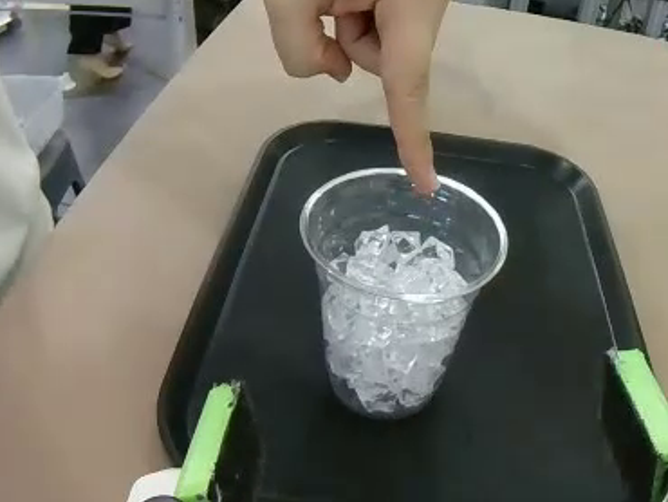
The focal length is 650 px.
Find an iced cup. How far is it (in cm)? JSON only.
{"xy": [405, 259], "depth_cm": 31.9}
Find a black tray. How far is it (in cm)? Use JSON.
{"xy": [504, 455], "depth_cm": 32.1}
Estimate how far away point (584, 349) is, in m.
0.390
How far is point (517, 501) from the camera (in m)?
0.298
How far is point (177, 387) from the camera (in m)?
0.308
